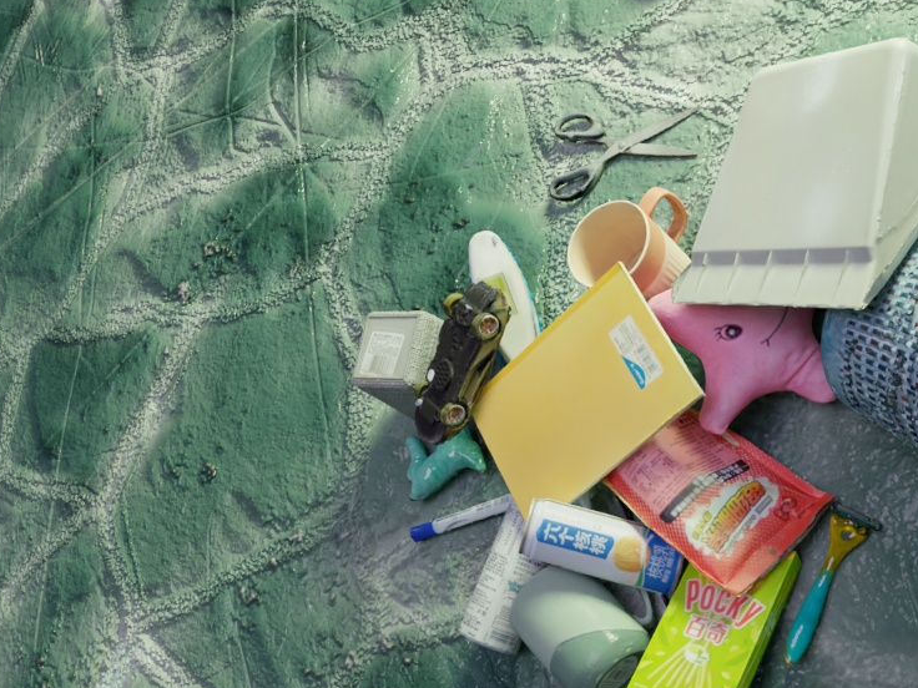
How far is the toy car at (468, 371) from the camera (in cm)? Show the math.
Edges: (486, 280), (436, 445)
Real size ≈ 15.8 cm
Size in the image = sqrt((486 - 436)^2 + (445 - 280)^2) = 172 px
Focal length ≈ 1140 px
Depth = focal length * real size / size in the image = 1140 * 15.8 / 172 = 104.7 cm
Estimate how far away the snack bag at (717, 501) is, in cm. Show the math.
Edges: (651, 437), (789, 552)
Real size ≈ 15.1 cm
Size in the image = sqrt((789 - 651)^2 + (552 - 437)^2) = 180 px
Depth = focal length * real size / size in the image = 1140 * 15.1 / 180 = 95.6 cm
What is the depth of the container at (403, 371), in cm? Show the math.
Edges: (425, 311), (397, 412)
Real size ≈ 10.4 cm
Size in the image = sqrt((425 - 397)^2 + (412 - 311)^2) = 105 px
Depth = focal length * real size / size in the image = 1140 * 10.4 / 105 = 112.9 cm
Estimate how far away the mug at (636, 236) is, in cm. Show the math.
Edges: (567, 261), (690, 261)
Real size ≈ 11.2 cm
Size in the image = 690 - 567 = 123 px
Depth = focal length * real size / size in the image = 1140 * 11.2 / 123 = 103.8 cm
